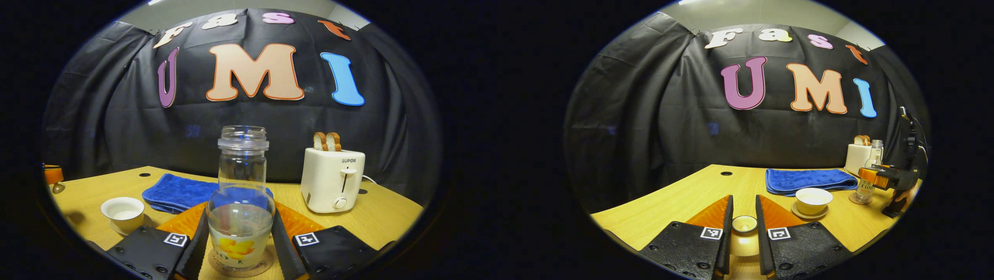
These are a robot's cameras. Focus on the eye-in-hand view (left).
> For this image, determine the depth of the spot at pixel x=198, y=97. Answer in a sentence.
In this image, the depth of the spot at pixel x=198, y=97 is roughly 52.0 centimeters.
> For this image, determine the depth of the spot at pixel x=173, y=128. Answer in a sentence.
In this image, the depth of the spot at pixel x=173, y=128 is roughly 54.6 centimeters.
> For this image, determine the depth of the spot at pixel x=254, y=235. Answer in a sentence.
In this image, the depth of the spot at pixel x=254, y=235 is roughly 8.1 centimeters.
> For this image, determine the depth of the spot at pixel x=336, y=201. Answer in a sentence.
In this image, the depth of the spot at pixel x=336, y=201 is roughly 22.3 centimeters.
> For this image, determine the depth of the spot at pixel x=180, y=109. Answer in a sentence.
In this image, the depth of the spot at pixel x=180, y=109 is roughly 53.4 centimeters.
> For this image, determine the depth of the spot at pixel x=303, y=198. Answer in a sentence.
In this image, the depth of the spot at pixel x=303, y=198 is roughly 36.1 centimeters.
